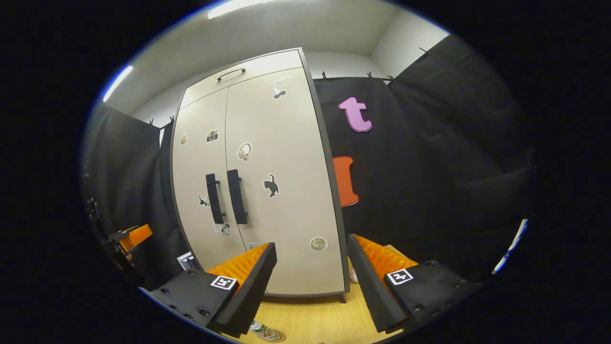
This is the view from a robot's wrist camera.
measured depth of the spot at pixel (400,129):
81.5 centimeters
the spot at pixel (334,214) z-depth:
34.0 centimeters
the spot at pixel (264,89) vs the spot at pixel (358,226) nearer:
the spot at pixel (264,89)
depth of the spot at pixel (320,60):
105.8 centimeters
the spot at pixel (202,122) depth estimate:
36.6 centimeters
the spot at pixel (222,95) z-depth:
36.7 centimeters
